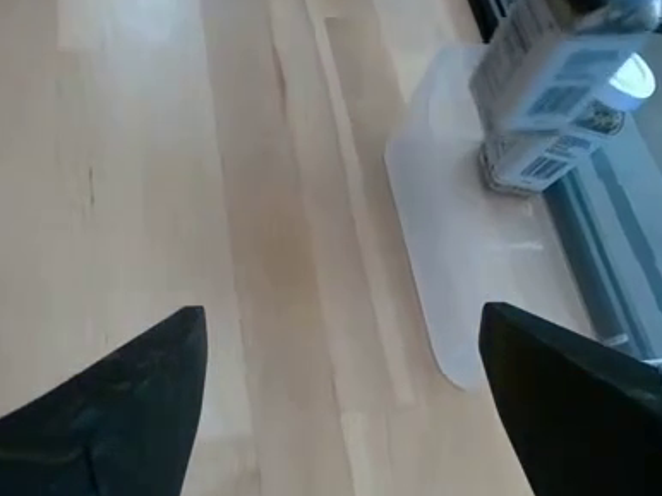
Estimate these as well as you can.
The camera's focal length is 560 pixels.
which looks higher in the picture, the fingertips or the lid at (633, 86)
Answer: the lid at (633, 86)
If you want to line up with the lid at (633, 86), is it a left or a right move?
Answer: right
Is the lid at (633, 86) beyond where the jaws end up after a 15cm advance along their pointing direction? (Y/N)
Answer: Y
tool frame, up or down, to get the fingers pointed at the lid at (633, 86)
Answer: up
